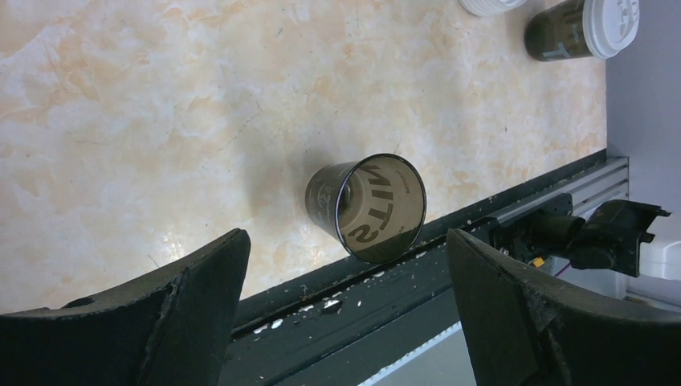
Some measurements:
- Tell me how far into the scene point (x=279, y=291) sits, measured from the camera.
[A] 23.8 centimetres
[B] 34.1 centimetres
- B
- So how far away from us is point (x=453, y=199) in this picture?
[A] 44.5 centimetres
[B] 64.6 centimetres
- A
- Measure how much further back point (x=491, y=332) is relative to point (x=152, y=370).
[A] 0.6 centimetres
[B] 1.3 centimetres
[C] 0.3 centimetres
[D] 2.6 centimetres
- D
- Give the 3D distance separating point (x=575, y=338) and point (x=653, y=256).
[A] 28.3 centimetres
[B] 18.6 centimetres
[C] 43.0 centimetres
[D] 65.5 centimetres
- C
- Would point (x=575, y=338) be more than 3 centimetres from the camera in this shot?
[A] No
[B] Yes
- B
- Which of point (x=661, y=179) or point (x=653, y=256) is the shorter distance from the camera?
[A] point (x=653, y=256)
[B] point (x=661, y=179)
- A
